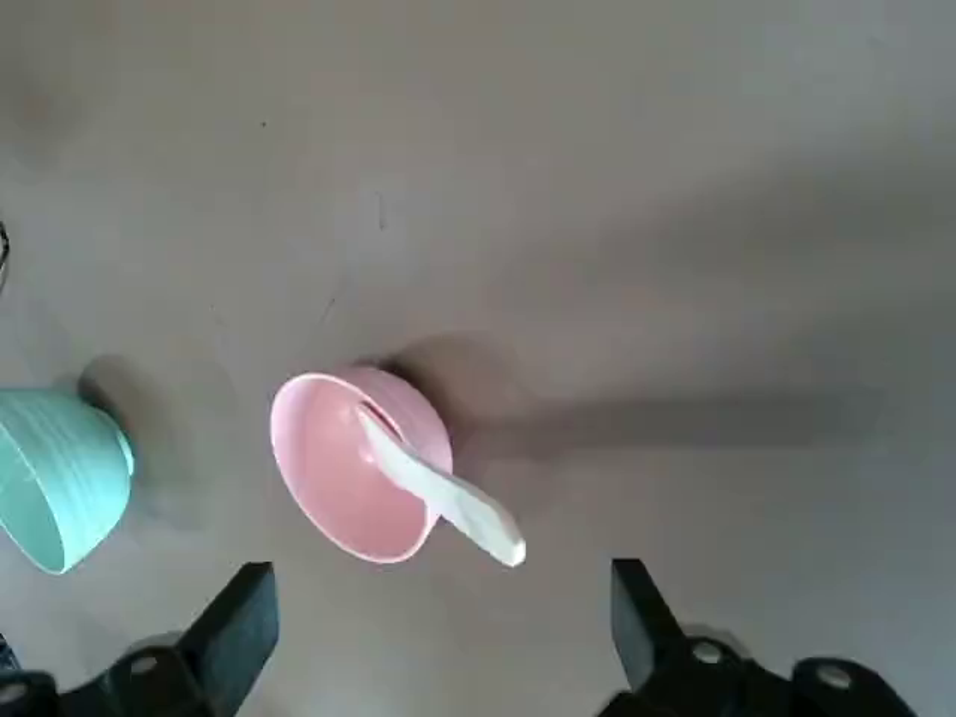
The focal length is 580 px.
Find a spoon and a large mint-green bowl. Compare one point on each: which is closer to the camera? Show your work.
Spoon: at (466, 507), depth ≈ 22.2 cm
Large mint-green bowl: at (64, 451), depth ≈ 52.9 cm
Depths: 22.2 < 52.9
Closer: spoon
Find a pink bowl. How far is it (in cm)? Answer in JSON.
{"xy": [377, 522], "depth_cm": 35.6}
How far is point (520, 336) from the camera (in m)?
0.30
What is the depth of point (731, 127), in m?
0.22
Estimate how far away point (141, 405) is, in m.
0.57
